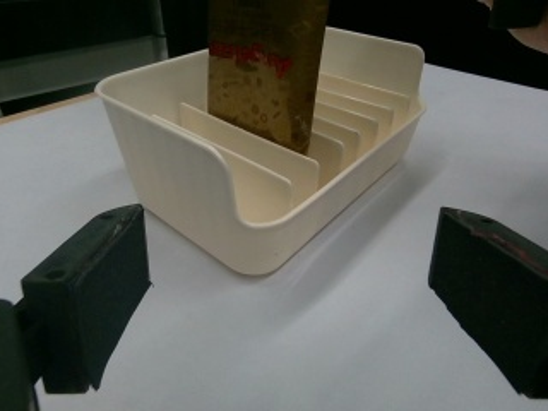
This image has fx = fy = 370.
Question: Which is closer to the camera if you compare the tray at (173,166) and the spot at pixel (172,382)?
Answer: spot at pixel (172,382)

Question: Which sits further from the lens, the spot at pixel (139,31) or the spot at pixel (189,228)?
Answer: spot at pixel (139,31)

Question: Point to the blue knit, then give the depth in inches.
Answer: not found

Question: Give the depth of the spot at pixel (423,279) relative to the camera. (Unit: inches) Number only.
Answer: 9.3

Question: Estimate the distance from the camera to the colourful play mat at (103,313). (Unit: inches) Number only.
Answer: no colourful play mat in view

